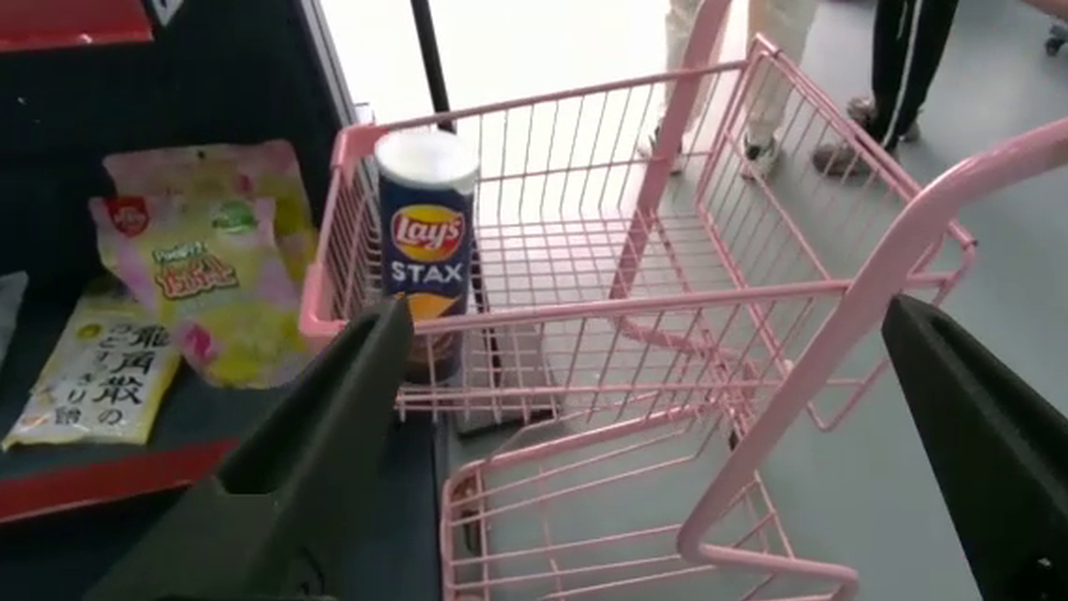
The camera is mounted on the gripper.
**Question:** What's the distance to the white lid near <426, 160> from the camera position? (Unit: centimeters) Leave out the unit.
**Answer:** 40

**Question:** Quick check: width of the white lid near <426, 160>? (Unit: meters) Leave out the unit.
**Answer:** 0.07

